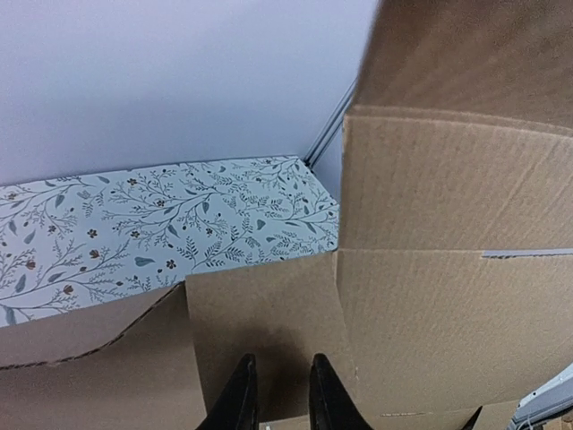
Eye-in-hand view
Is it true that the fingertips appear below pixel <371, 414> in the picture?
No.

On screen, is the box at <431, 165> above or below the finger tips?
Above.

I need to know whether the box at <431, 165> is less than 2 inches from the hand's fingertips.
No.

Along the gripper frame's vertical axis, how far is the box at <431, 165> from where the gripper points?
Up by 2.6 inches.

